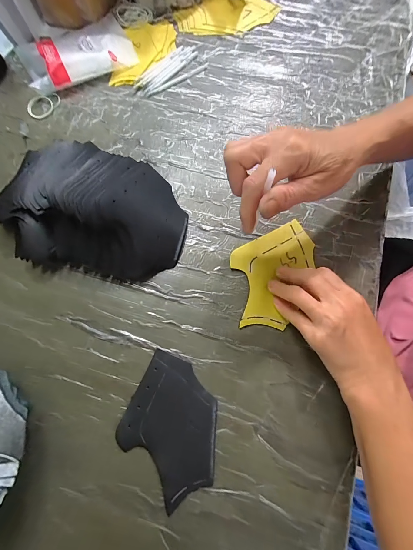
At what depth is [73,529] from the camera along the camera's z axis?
9.38 inches

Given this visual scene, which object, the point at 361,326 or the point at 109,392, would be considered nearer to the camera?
the point at 361,326

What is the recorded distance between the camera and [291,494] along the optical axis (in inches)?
9.49

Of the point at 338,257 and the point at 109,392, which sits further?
the point at 338,257

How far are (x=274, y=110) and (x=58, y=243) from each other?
36.2cm

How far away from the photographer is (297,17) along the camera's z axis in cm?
43.1

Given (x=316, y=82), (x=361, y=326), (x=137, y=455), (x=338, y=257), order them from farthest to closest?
(x=316, y=82)
(x=338, y=257)
(x=137, y=455)
(x=361, y=326)

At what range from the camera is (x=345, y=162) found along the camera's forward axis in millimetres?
209

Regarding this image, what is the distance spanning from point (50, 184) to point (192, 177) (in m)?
0.175

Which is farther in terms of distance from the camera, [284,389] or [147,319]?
[147,319]

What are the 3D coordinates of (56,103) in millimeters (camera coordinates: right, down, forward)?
(-239, -274, 396)

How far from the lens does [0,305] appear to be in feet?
1.008

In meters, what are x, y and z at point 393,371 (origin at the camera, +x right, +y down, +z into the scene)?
(0.166, 0.086, 0.221)

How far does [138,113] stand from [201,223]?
8.60 inches

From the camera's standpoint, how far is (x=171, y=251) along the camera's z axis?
1.022ft

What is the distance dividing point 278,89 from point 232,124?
0.099 meters

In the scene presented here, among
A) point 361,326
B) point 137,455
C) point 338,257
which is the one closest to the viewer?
point 361,326

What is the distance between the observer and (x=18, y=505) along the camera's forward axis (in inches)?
9.62

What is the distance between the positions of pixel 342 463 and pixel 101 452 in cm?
24.5

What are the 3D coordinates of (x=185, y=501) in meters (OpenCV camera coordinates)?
(-0.021, 0.223, 0.244)

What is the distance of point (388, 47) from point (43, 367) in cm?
68.4

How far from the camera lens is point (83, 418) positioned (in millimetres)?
267

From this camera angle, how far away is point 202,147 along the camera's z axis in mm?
366
